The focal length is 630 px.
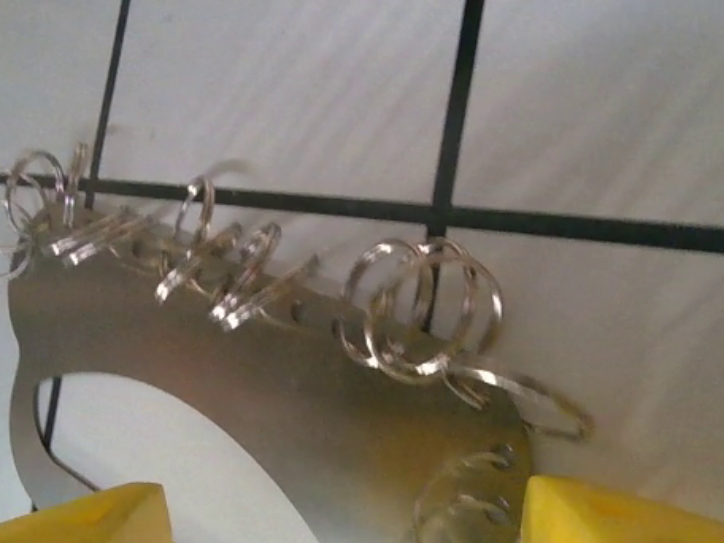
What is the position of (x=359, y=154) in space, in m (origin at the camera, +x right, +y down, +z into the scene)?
(-0.001, -0.023, 0.123)

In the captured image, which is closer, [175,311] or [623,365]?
[623,365]

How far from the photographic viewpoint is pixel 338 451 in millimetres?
116

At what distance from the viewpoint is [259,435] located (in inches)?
4.96

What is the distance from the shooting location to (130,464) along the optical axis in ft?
0.47

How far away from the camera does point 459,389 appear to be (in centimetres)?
10.7

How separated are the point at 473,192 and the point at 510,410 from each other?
1.47 inches

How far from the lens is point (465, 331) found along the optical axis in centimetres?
10.8

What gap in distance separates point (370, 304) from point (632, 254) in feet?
0.15

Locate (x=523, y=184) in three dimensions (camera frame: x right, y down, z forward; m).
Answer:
(0.027, -0.014, 0.107)

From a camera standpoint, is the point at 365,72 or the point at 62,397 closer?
the point at 365,72

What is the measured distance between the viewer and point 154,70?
0.511 ft

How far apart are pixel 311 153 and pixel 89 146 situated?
0.07m

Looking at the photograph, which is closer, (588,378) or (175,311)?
(588,378)

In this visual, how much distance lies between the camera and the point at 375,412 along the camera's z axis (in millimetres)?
114

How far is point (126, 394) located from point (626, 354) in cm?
11.1

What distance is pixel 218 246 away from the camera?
5.44 inches

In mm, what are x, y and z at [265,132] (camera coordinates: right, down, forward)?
(-21, -30, 135)

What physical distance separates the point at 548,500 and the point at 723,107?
0.06m

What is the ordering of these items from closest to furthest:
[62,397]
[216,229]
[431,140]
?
[431,140] → [216,229] → [62,397]

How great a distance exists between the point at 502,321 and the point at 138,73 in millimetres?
113

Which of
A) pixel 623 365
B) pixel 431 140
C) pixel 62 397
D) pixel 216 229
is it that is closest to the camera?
pixel 623 365

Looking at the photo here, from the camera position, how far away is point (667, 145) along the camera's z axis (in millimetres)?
96
